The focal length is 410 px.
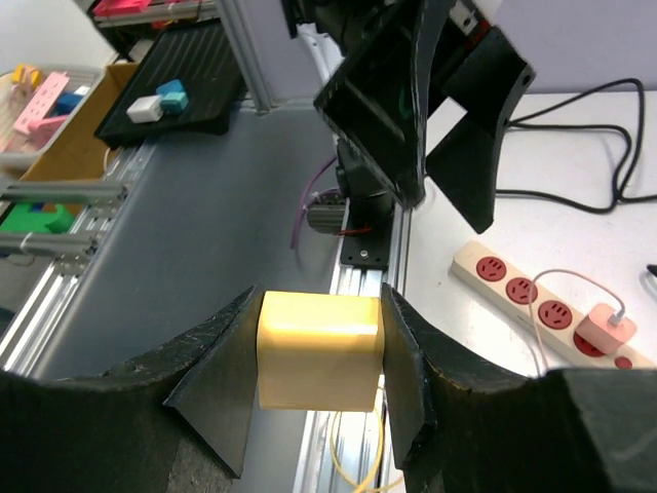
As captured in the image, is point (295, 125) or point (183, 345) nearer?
point (183, 345)

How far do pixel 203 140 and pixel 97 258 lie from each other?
301 mm

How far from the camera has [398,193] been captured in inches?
8.34

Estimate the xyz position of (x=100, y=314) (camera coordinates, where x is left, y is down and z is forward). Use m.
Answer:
(0.362, 0.108, 0.613)

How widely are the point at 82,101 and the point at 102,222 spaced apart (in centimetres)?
57.4

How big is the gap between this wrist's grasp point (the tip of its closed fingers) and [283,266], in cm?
45.9

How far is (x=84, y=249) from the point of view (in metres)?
0.665

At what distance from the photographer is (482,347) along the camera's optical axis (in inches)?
19.31

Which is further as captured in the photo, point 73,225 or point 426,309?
point 73,225

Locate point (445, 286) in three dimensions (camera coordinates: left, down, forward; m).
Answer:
(-0.147, 0.056, 0.546)

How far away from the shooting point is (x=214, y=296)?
1.951ft

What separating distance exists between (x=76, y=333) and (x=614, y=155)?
869mm

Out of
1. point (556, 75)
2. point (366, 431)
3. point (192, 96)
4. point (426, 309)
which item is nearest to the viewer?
point (366, 431)

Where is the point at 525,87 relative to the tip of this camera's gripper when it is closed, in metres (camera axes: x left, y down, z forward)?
(-0.138, -0.129, 0.132)

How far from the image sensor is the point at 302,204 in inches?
25.95

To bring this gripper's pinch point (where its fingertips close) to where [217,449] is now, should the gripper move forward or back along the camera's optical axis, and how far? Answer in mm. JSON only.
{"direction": "back", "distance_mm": 63}

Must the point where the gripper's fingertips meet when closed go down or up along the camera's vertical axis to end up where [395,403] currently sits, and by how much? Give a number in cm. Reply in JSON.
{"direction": "down", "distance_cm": 2.3}

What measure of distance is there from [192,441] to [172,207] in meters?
0.701

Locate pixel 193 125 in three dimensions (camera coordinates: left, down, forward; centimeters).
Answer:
(28.0, -23.2, 78.7)

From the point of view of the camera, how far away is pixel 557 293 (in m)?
0.514

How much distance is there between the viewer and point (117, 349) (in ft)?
1.878

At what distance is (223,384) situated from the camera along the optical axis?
0.301 ft

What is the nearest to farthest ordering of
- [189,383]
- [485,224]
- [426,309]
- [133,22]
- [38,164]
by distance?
[189,383]
[485,224]
[426,309]
[38,164]
[133,22]

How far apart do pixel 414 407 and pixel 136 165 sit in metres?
0.858

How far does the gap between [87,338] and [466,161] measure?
588mm

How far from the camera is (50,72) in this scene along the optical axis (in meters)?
1.132

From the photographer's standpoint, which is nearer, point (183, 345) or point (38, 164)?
point (183, 345)
